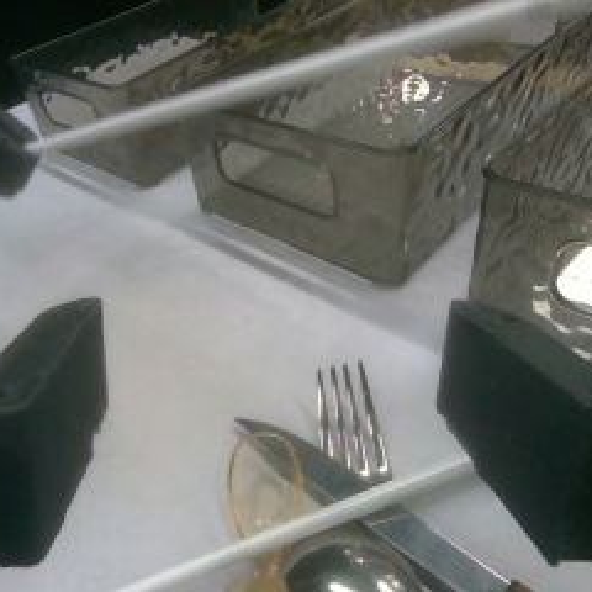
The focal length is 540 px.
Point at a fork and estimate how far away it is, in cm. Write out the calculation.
Pixel: (349, 425)
Opposite edges: (319, 434), (376, 418)
Size in the image = sqrt((376 - 319)^2 + (434 - 418)^2) = 59 px
Real size: about 2.4 cm
Depth = focal length * real size / size in the image = 540 * 2.4 / 59 = 22.0 cm
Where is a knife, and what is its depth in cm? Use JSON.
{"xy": [445, 563], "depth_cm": 16.6}
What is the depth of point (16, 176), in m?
0.203
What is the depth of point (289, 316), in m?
0.268
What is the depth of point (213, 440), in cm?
22.1
